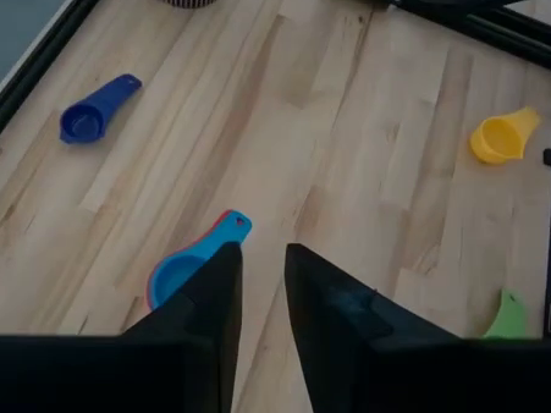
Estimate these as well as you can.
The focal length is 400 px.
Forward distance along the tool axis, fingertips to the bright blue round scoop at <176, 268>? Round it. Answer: 10 inches.
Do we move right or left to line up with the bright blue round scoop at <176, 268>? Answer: Left.
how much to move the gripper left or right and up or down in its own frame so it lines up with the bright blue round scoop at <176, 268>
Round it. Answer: 3 inches left and 6 inches down.
